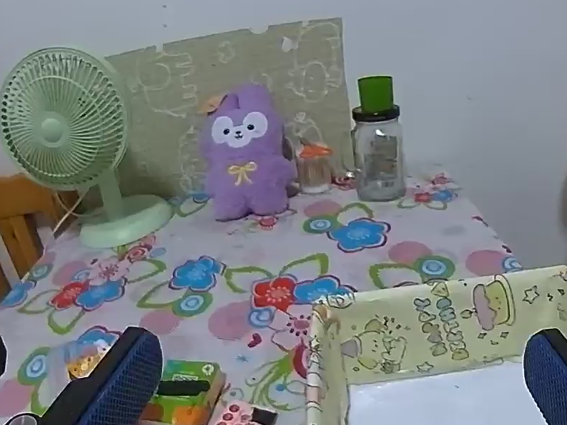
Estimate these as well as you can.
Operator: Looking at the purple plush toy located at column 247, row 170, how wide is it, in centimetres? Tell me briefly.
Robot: 12.7 cm
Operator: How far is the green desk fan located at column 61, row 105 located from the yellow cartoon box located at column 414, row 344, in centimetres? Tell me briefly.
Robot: Just about 52.7 cm.
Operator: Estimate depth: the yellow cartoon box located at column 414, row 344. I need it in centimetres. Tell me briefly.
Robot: Estimated at 31.8 cm.
